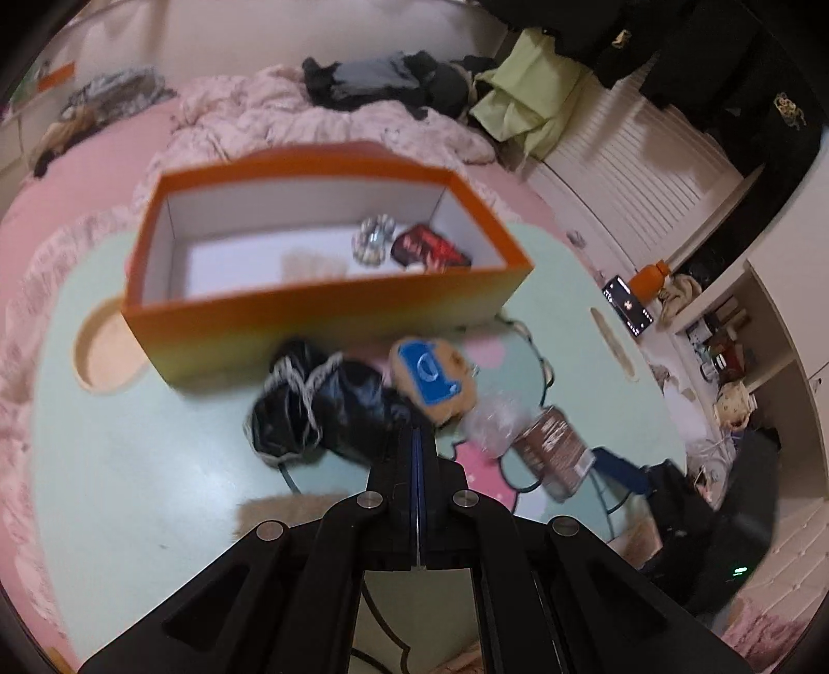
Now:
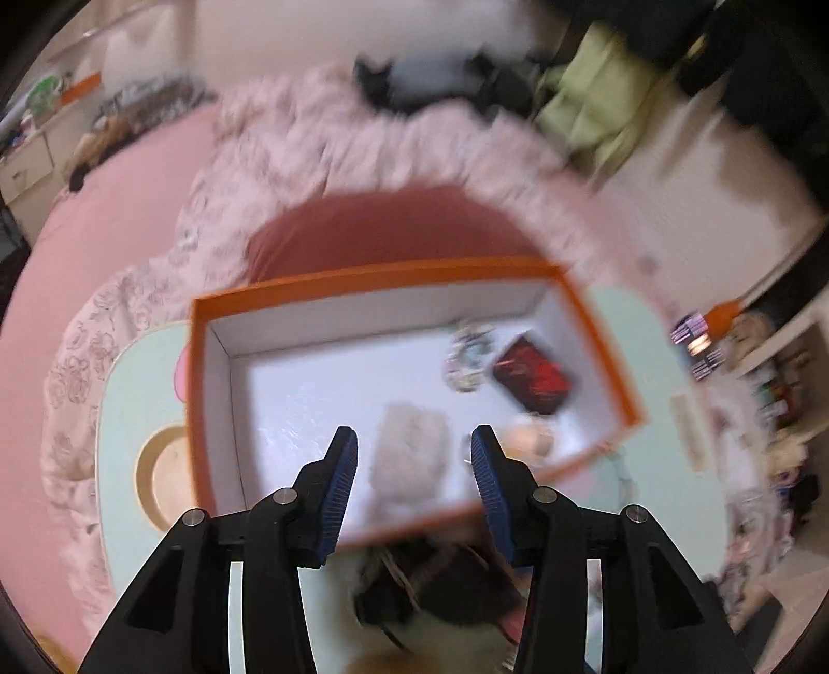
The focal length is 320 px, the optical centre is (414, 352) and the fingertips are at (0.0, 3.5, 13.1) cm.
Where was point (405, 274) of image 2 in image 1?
[321, 162]
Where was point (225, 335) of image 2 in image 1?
[176, 214]
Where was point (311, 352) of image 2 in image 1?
[243, 237]
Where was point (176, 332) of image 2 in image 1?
[132, 236]
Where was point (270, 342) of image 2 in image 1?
[211, 226]
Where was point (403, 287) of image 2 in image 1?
[320, 174]
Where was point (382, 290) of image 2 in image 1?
[303, 176]
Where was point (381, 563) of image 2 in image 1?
[280, 376]
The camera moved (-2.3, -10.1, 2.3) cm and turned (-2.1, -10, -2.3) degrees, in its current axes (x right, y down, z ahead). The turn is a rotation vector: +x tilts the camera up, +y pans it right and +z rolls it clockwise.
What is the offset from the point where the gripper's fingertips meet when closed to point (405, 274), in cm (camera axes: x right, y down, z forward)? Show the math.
In image 1: (321, 162)
Lens distortion: too large to triangulate
Estimated depth ~ 17.2 cm
Right of the camera = (x - centre x) * depth / focal length = (405 - 414) * 17.2 / 320 = -0.5 cm
Down from the camera = (y - centre y) * depth / focal length = (274 - 352) * 17.2 / 320 = -4.2 cm
Offset = (right, down, depth) - fingertips = (-0.5, -4.2, 17.2) - (0.0, 3.5, 13.1) = (-0.5, -7.7, 4.1) cm
Between the fingers? no
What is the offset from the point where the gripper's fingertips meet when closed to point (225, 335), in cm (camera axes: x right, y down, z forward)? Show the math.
In image 1: (176, 214)
Lens distortion: too large to triangulate
Estimated depth ~ 16.0 cm
Right of the camera ~ -10.8 cm
Down from the camera ~ -1.0 cm
Offset = (right, down, depth) - fingertips = (-10.8, -1.0, 16.0) - (0.0, 3.5, 13.1) = (-10.8, -4.5, 2.9) cm
Between the fingers? no
